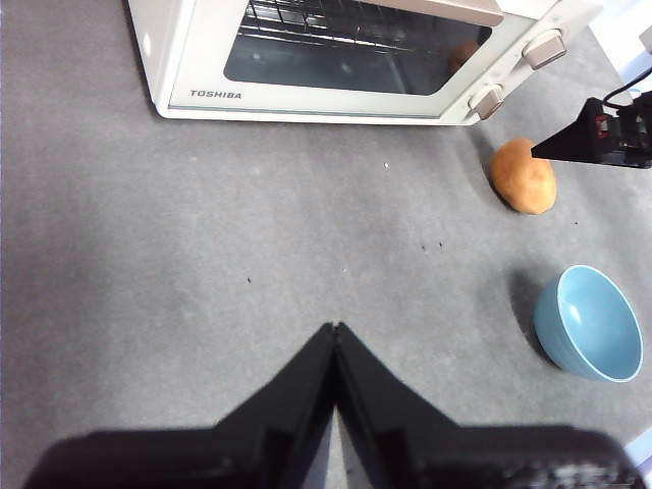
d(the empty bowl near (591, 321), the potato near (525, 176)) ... 18 cm
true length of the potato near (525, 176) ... 9 cm
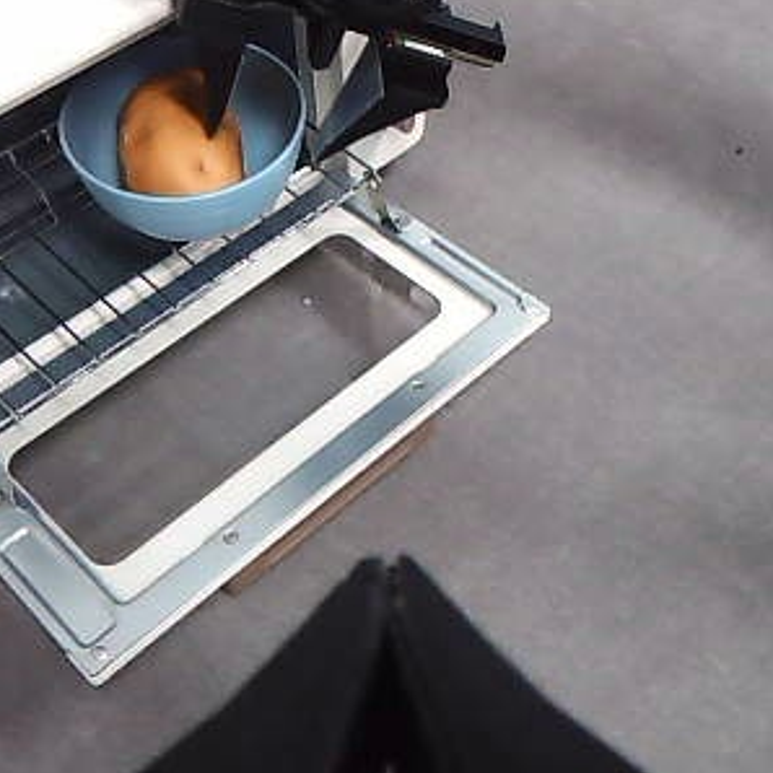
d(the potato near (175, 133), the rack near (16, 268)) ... 13 cm
